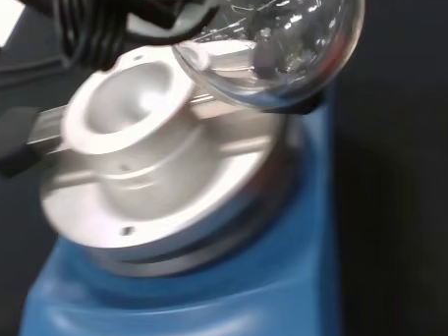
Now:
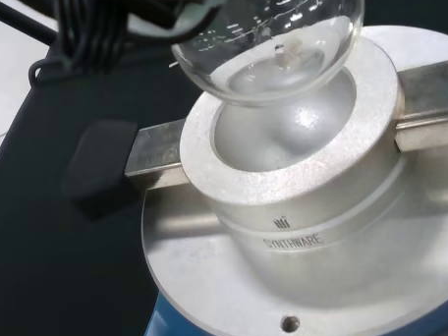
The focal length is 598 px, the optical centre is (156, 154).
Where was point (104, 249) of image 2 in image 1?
[31, 219]
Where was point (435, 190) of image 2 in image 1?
[221, 144]
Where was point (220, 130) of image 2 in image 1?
[92, 109]
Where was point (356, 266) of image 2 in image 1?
[171, 193]
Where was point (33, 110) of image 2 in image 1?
out of view
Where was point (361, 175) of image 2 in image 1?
[170, 133]
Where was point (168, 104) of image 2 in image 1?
hidden
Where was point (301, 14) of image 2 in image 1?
moved
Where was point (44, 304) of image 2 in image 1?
out of view
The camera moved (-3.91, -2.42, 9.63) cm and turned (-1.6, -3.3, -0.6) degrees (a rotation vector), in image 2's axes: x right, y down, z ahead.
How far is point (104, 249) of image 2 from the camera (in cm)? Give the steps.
Match in image 1: (31, 219)
Lens distortion: small
Corrected for the turn = (31, 219) rotated by (1.6, 3.3, 0.6) degrees = (66, 200)
Parallax in y = 200 - 249 = -49 px
Pixels from centre = 200 - 154 = 46 px
Depth = (focal length × move down - pixels from centre × move ahead) / parallax = (598 × (-2.42) - 46 × 9.63) / (-49) = (-1447.16 - 442.98) / (-49) = -1890.14 / (-49) = 38.6 cm
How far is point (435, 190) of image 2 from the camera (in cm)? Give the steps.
Match in image 1: (221, 144)
Lens distortion: small
Corrected for the turn = (221, 144) rotated by (1.6, 3.3, 0.6) degrees = (256, 128)
Parallax in x = 256 - 435 = -179 px
Pixels from centre = 256 - 156 = 100 px
Depth = (focal length × move right - pixels from centre × move ahead) / parallax = (598 × (-3.91) - 100 × 9.63) / (-179) = (-2338.18 - 963) / (-179) = -3301.18 / (-179) = 18.4 cm
